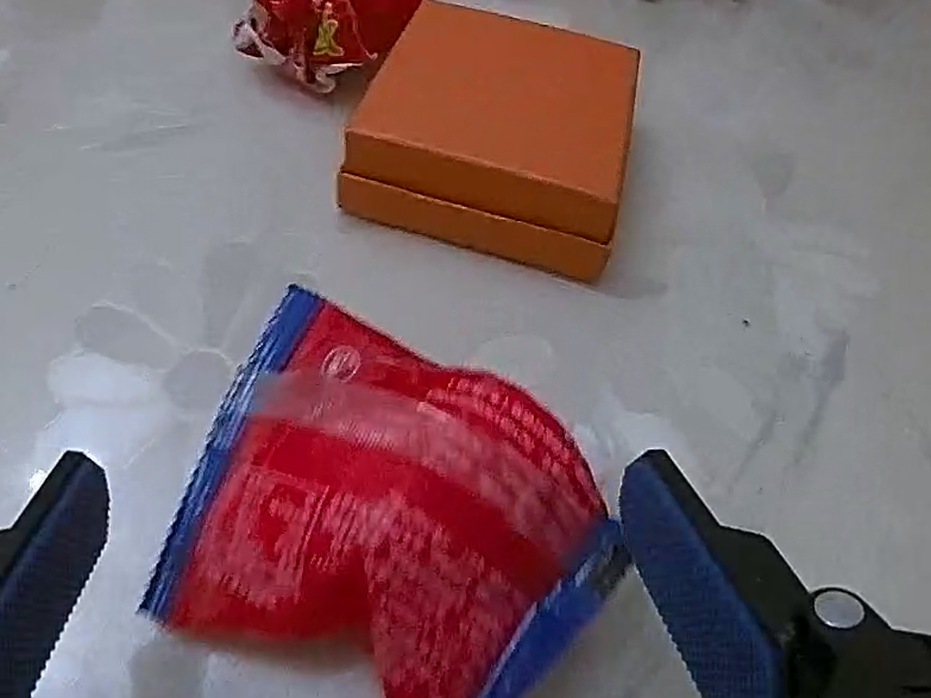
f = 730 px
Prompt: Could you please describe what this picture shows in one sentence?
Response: A gripper's two jaws are on either side of a packet on a pale, glossy surface, with a closed box and another wrapped item further back.

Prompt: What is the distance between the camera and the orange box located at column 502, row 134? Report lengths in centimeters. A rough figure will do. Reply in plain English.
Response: Relative to the camera, the orange box located at column 502, row 134 sits at a depth of 17 cm.

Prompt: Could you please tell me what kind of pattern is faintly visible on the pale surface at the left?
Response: Faint grey petal-like shapes

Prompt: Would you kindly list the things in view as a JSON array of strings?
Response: ["packet", "box", "crumpled wrapped item", "pale surface", "gripper jaws"]

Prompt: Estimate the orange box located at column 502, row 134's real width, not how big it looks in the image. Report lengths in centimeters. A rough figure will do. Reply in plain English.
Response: The real width of the orange box located at column 502, row 134 is roughly 7 cm.

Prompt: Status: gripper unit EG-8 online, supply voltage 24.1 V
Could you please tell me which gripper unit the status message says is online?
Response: EG-8

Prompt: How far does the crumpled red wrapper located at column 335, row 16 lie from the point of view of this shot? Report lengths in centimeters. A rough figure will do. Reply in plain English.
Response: The estimated depth of the crumpled red wrapper located at column 335, row 16 from the camera is 21 cm.

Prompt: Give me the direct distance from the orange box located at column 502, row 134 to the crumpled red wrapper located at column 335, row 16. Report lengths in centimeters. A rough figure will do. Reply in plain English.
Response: Taking depth into account, the orange box located at column 502, row 134 and the crumpled red wrapper located at column 335, row 16 are 7 cm apart.

